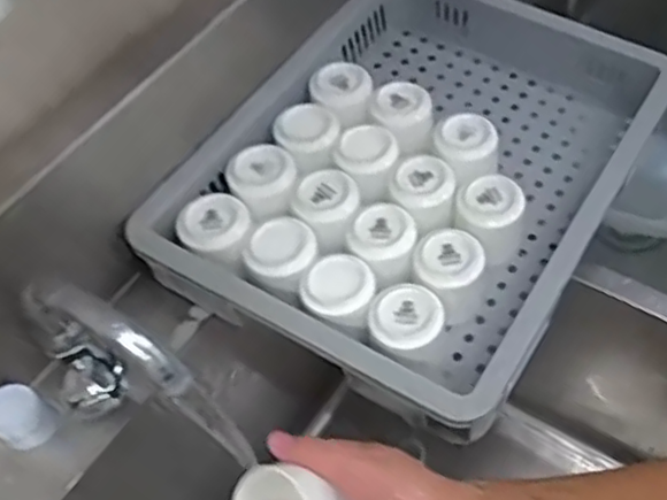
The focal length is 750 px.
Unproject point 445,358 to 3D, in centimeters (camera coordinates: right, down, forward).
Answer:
(10.2, 9.7, 65.7)

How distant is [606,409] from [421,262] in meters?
0.434

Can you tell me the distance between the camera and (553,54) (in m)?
0.808

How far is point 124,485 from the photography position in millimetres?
1025

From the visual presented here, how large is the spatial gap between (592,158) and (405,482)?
0.434 meters

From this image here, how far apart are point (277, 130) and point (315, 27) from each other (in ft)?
0.632

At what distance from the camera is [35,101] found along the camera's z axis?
2.034ft

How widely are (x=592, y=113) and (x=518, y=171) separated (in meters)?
0.120

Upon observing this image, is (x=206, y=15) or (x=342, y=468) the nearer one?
(x=342, y=468)

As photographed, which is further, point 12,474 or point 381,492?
point 12,474

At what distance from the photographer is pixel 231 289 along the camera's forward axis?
2.100 feet

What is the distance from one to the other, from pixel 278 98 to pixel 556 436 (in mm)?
549

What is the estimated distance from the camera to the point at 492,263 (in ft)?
2.278

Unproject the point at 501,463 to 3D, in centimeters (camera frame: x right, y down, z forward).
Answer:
(22.4, 28.2, 95.4)

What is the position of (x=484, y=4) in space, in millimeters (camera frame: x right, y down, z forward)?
(170, -270, 817)

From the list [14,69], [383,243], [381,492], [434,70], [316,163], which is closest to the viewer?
[381,492]

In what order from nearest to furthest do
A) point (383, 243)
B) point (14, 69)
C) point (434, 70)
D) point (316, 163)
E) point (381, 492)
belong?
point (381, 492) < point (14, 69) < point (383, 243) < point (316, 163) < point (434, 70)

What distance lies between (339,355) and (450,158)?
0.750 feet

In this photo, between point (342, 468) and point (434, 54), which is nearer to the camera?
point (342, 468)

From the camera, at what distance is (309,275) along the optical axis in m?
0.638

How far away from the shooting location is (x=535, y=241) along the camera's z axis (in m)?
0.716

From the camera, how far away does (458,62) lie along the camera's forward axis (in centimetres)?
85.8

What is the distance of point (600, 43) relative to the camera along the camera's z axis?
2.496 ft
